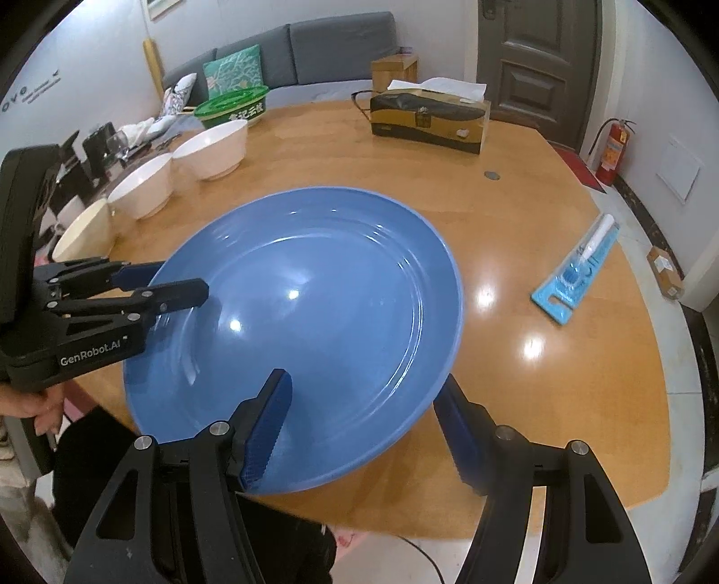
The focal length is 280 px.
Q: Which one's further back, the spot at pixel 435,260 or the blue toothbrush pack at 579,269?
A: the blue toothbrush pack at 579,269
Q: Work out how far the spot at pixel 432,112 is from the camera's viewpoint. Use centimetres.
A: 28.0 centimetres
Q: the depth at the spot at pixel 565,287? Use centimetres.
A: 17.1 centimetres
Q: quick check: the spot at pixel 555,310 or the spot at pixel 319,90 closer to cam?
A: the spot at pixel 555,310
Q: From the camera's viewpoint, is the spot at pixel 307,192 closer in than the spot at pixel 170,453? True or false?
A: false
